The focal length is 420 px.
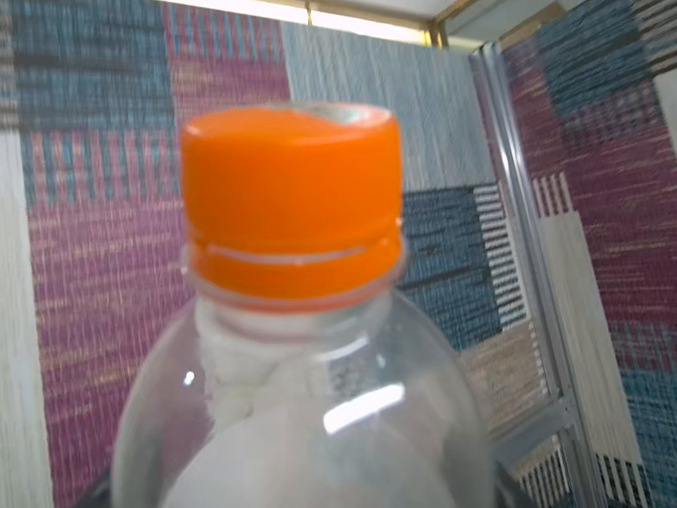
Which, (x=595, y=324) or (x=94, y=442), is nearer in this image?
(x=94, y=442)

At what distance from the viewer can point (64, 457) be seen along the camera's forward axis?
0.340m

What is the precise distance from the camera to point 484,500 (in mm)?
81

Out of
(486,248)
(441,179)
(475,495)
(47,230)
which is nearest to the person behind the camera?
(475,495)

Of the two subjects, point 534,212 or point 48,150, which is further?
point 534,212

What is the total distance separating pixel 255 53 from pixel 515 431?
0.585 meters

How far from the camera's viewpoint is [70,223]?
342mm

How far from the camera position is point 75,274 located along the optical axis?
344 millimetres

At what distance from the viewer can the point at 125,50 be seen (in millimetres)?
372

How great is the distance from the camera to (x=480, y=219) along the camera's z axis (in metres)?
0.683

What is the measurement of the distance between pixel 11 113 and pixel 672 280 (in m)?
0.767

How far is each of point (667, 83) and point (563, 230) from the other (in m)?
0.229

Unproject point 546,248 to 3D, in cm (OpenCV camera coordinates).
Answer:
(33.3, -1.4, 72.4)

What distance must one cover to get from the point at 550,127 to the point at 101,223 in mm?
648

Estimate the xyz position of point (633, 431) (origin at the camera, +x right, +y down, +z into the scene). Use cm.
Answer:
(41.8, 23.1, 68.2)

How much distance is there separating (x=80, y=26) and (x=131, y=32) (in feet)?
0.146

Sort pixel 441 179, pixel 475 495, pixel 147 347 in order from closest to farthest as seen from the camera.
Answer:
1. pixel 475 495
2. pixel 147 347
3. pixel 441 179

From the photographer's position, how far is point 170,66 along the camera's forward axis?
39.6 centimetres

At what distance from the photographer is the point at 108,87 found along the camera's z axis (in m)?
0.362

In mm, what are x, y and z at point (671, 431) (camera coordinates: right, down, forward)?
(441, 215, 642)

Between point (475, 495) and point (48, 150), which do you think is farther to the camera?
point (48, 150)

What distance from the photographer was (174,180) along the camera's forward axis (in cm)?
39.5

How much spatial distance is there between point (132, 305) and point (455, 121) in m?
0.533
